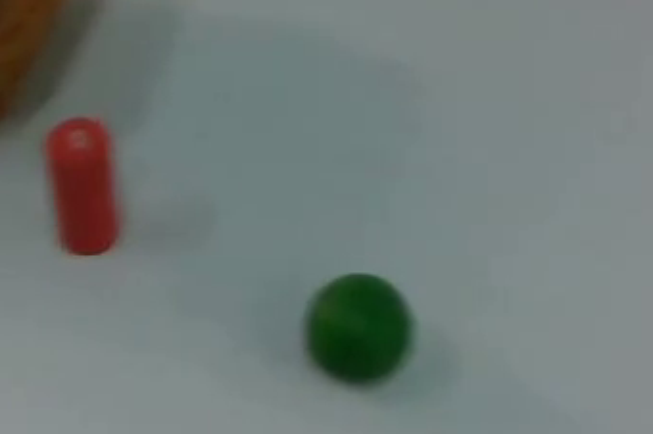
[request] If you reflected this image in a mirror held along its side edge, would the reflection show the green ball to the right or left of the red cylinder at x=77, y=144?
[reply] left
[request] In pixel coordinates, is x of the green ball minus x of the red cylinder at x=77, y=144 negative or positive?
[reply] positive
[request] If you pan a magnifier upward starting at the photo's bottom edge, which of the green ball or the red cylinder at x=77, y=144 does it pass over first?
[reply] the green ball
